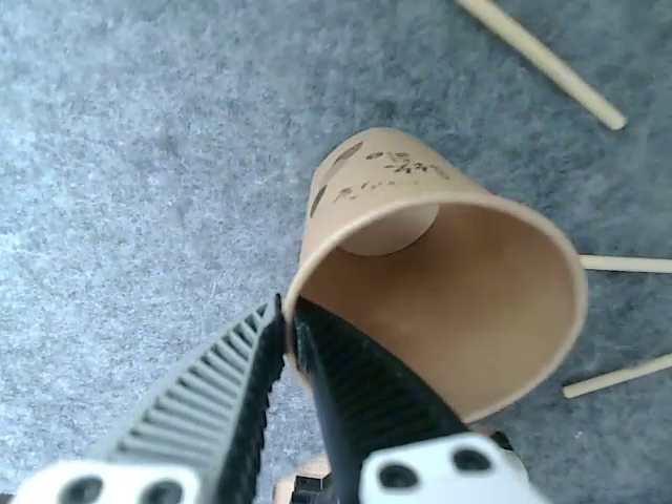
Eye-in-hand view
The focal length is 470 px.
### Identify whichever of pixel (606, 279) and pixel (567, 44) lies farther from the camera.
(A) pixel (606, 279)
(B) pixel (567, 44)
(A) pixel (606, 279)

